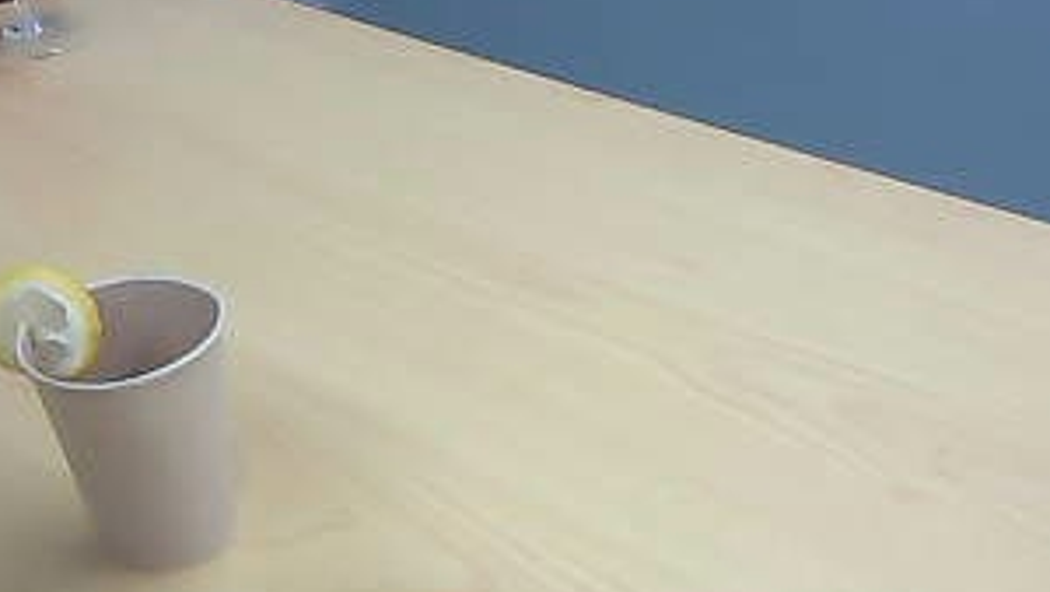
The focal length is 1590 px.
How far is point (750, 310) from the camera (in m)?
0.736
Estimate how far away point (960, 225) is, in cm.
78.7
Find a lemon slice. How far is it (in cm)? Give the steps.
Position in the image: (36, 313)
Endpoints: (36, 264), (36, 366)
Span in the image = 366 − 264 = 102 px
Physical span ≈ 3.7 cm
Depth = focal length × physical span ÷ span in the image = 1590 × 3.7 ÷ 102 = 57.7 cm
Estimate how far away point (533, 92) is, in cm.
94.5
